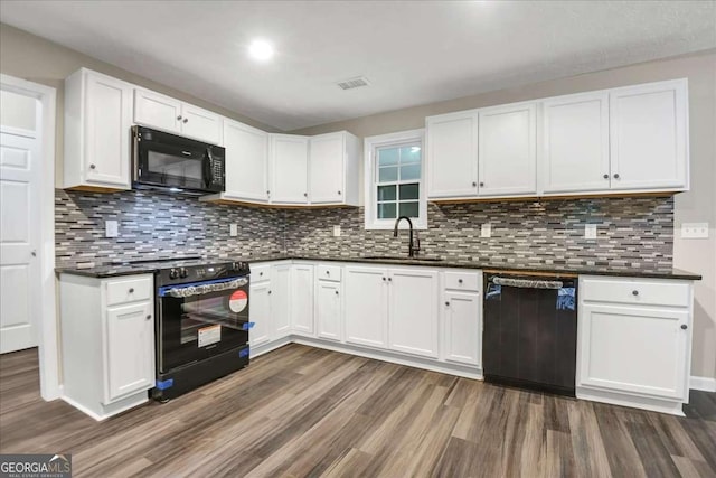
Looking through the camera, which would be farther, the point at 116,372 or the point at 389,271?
the point at 389,271

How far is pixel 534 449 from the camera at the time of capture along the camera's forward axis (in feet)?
5.97

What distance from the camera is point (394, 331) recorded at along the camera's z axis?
299 centimetres

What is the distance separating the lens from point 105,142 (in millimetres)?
2314

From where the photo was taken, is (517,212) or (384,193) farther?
(384,193)

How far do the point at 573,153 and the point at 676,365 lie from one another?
1.54 m

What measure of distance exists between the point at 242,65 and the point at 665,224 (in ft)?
11.2

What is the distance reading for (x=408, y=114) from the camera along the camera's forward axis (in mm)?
3516

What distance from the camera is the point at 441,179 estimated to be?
9.99ft

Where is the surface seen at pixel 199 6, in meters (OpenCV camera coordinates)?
(-0.91, -1.33, 1.95)

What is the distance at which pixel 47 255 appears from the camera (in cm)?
226

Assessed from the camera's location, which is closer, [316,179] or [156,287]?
[156,287]

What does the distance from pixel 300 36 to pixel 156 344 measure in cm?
227

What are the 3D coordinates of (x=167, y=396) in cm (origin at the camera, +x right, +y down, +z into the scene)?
(-130, 108, 233)

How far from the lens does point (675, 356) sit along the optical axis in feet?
6.97

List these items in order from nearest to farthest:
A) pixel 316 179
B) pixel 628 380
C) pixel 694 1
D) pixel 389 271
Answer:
pixel 694 1 < pixel 628 380 < pixel 389 271 < pixel 316 179

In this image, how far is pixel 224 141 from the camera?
3137 mm

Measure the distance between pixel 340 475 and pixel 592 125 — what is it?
2809 millimetres

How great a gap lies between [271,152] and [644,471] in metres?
3.67

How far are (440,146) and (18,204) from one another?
13.6 feet

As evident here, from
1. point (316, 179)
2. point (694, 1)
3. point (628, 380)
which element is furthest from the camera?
point (316, 179)

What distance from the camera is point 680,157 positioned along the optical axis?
2.29m

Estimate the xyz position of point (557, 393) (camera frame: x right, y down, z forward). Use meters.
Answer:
(1.42, 1.10, 2.42)
